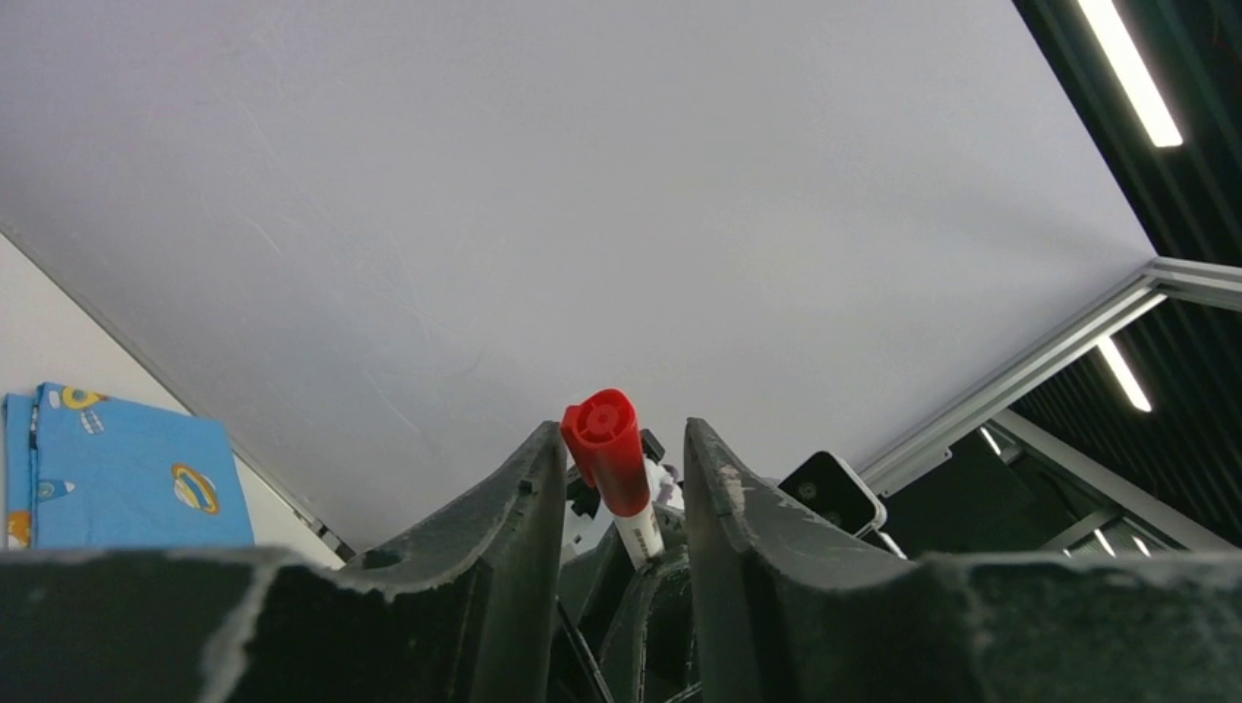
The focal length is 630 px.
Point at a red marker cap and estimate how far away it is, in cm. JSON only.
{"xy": [601, 421], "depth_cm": 11.5}
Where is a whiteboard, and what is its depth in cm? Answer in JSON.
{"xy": [421, 216], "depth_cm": 68.5}
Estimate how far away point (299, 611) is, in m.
0.036
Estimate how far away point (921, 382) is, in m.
0.750
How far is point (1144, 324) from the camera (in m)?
3.105
